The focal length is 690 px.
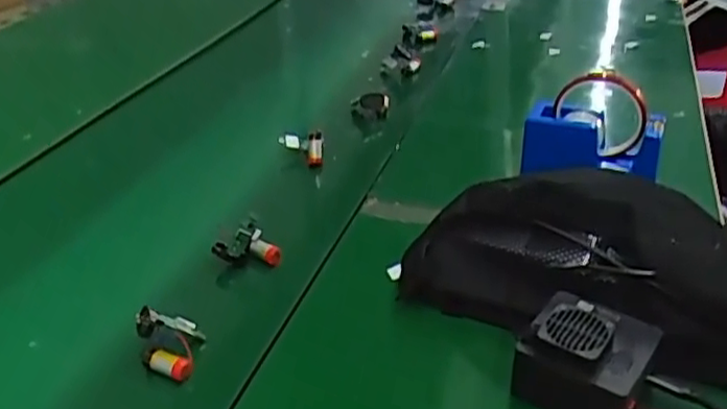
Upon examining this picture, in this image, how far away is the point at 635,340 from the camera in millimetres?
465

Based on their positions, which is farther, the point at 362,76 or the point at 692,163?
the point at 362,76

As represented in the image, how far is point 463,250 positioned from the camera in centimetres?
56.0

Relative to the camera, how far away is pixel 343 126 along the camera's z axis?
0.897 meters

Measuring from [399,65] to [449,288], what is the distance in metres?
0.530

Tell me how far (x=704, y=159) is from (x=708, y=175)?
41 mm

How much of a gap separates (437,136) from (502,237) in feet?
0.950

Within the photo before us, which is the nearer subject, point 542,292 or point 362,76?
point 542,292

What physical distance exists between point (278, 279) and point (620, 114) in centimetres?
48.6

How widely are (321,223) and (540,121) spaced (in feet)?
0.937

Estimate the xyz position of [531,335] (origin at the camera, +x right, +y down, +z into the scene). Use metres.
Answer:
(0.111, 0.087, 0.461)

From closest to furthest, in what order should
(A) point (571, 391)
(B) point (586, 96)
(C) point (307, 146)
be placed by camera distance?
1. (A) point (571, 391)
2. (C) point (307, 146)
3. (B) point (586, 96)

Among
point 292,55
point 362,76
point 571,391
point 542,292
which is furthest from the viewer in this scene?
point 292,55

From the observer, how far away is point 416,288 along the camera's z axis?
54.9 centimetres

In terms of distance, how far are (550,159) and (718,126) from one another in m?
0.743

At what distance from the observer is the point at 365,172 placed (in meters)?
0.814

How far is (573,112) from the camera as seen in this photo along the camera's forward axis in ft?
2.232

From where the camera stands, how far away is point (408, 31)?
1.114 meters

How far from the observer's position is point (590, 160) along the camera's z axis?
0.722 meters

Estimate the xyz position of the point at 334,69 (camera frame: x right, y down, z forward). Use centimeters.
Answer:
(-4.9, -23.1, 118.2)

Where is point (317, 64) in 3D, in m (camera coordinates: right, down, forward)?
(-0.084, -0.253, 1.250)

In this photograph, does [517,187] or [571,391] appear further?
[517,187]

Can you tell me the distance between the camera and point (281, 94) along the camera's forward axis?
4.346ft
